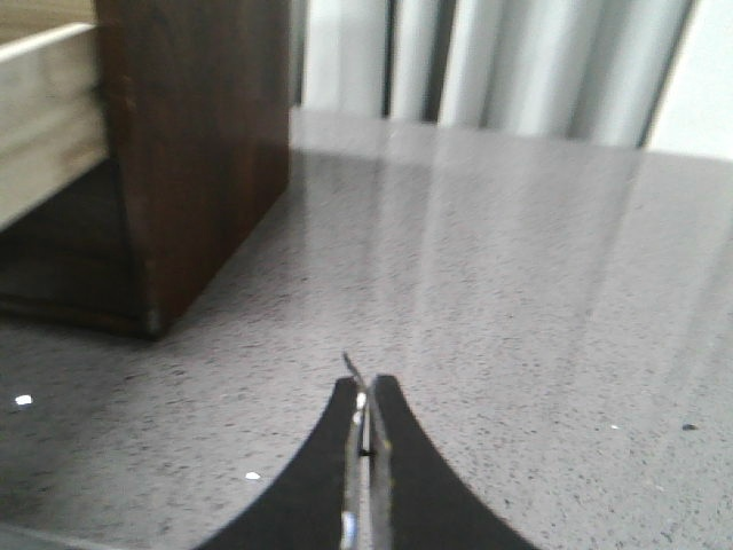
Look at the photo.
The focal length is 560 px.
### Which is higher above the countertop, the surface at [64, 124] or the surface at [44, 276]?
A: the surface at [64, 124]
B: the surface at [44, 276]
A

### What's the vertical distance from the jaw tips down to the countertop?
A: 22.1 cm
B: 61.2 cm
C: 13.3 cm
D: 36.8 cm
C

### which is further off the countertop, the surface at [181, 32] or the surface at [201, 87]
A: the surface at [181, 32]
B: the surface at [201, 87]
A

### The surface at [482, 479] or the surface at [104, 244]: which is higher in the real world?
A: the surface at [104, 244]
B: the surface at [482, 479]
A

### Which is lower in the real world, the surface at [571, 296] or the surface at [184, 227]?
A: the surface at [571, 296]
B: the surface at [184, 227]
A

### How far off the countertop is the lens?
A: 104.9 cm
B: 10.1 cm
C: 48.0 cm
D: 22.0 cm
D

